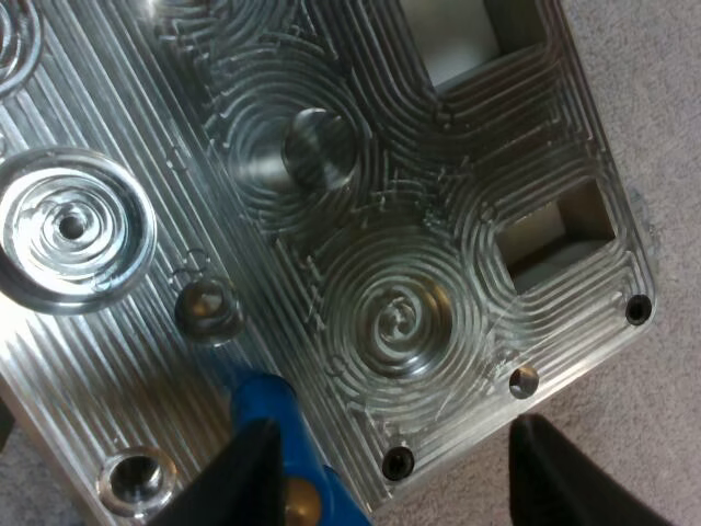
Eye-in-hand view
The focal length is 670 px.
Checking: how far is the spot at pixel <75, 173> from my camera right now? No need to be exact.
16 centimeters.
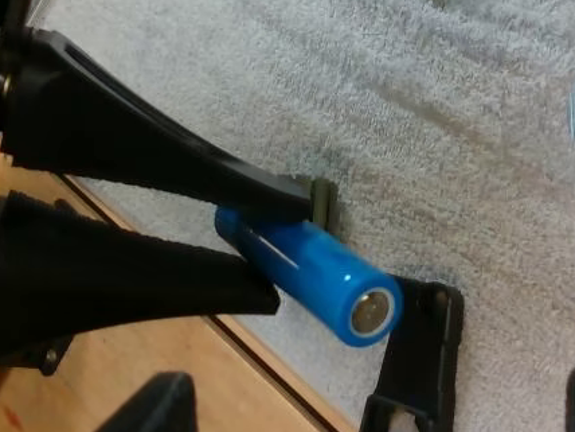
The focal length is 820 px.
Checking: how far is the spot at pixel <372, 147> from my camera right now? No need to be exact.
43 centimeters.
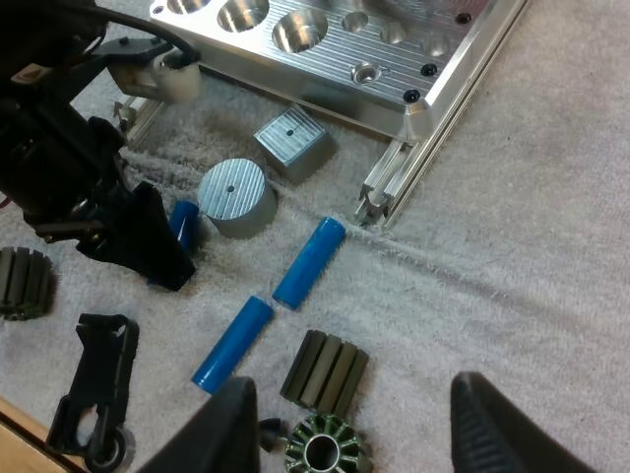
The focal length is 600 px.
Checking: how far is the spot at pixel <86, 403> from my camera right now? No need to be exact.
38 centimeters.
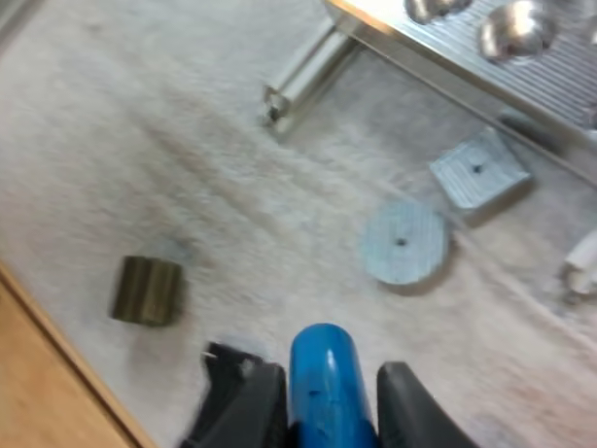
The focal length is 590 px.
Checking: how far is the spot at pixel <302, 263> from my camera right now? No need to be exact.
38 centimeters.
